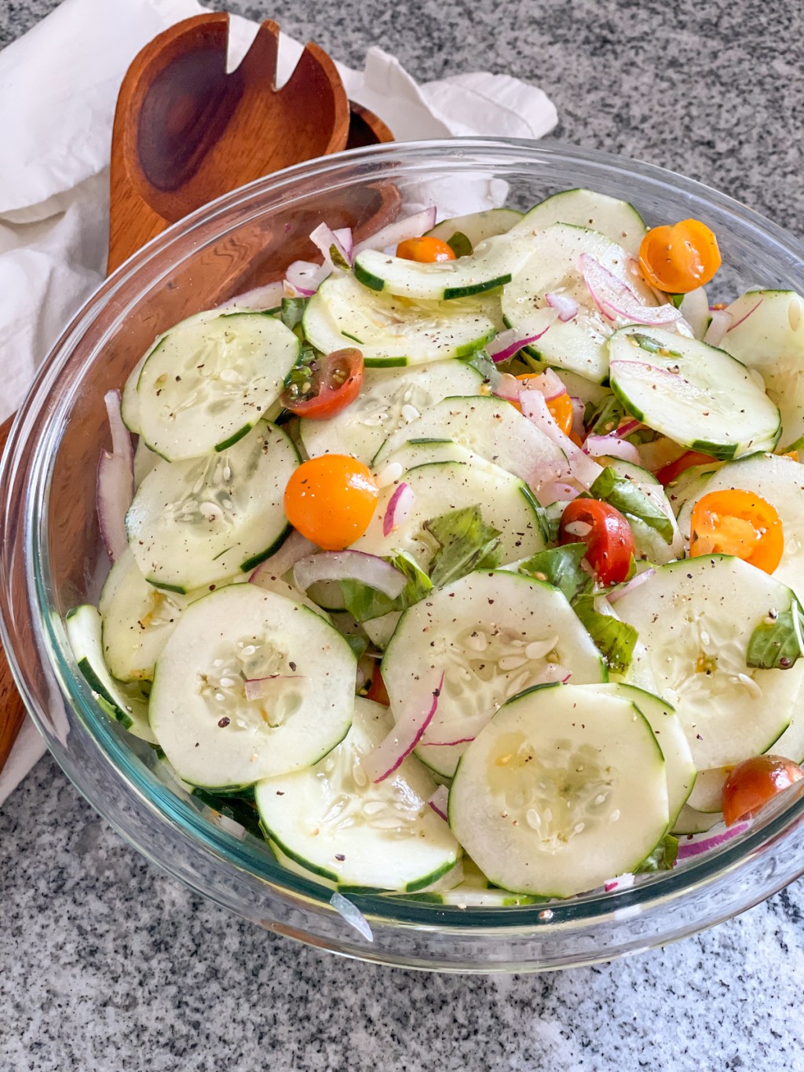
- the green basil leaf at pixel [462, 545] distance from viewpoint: 0.351 m.
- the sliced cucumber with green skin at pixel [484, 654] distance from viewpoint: 0.342 m.
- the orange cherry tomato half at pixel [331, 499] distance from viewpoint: 0.344 m.
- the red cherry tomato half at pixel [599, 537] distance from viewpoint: 0.346 m.
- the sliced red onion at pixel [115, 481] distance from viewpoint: 0.399 m.
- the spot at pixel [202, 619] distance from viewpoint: 0.346 m.
